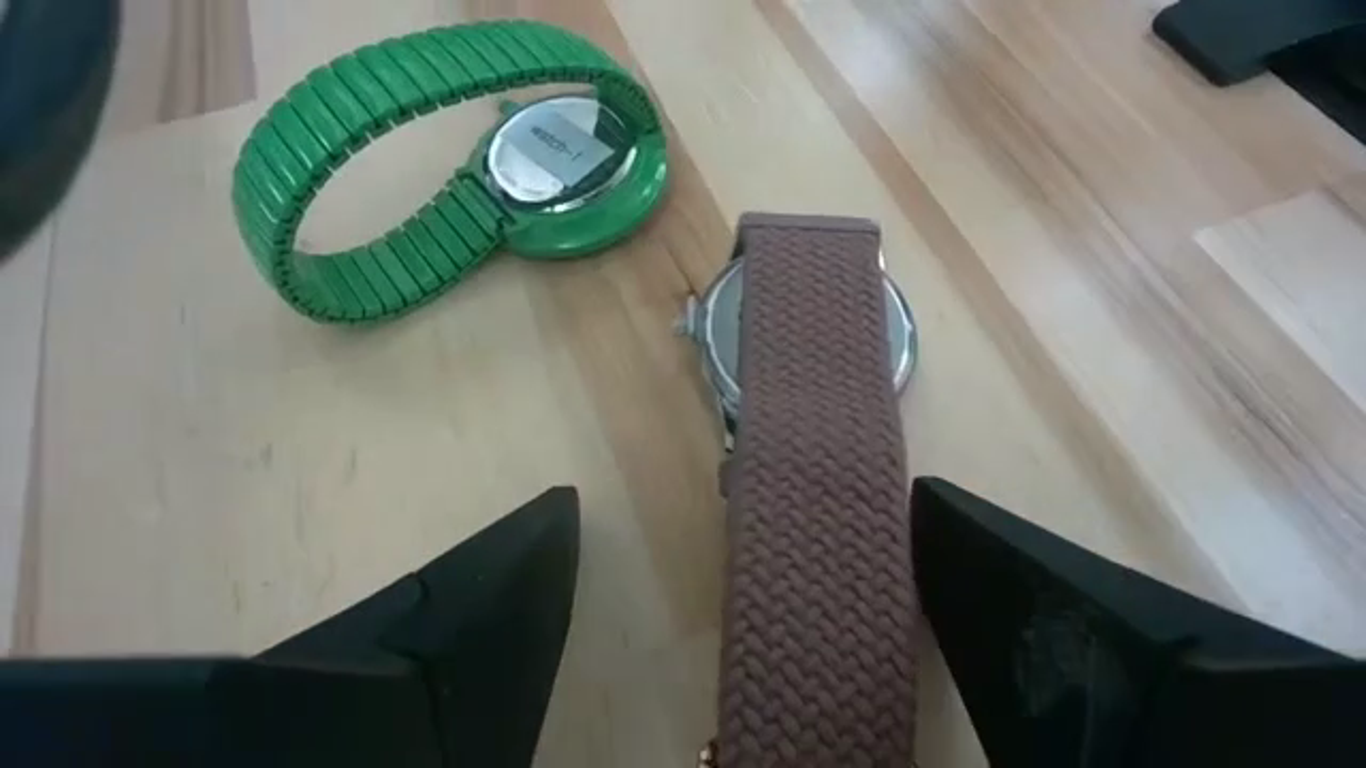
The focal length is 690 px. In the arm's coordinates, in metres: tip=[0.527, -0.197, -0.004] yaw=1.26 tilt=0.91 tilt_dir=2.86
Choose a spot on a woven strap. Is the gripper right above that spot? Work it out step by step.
Woven strap: pixel (809, 429)
Where the gripper would land: (751, 510)
Gap right in the image ≈ 0.008 m
Gap up in the image ≈ 0.002 m
Image right, in the arm's axes = (cos(yaw), sin(yaw)) = (cos(1.26), sin(1.26)) = (0.306, 0.952)
Image up, in the arm's axes = (-sin(yaw), cos(yaw)) = (-0.952, 0.306)
Move = gap right × image right + gap up × image up = 0.008 × (0.306, 0.952) + 0.002 × (-0.952, 0.306) = (0.001, 0.008) m
New position = tip + move = (0.527, -0.197) + (0.001, 0.008) = (0.528, -0.189) m
Distance to move = √(0.001² + 0.008²) = 0.008 m
Lined up (within 0.02 m)? 0.008 < 0.02, so yes
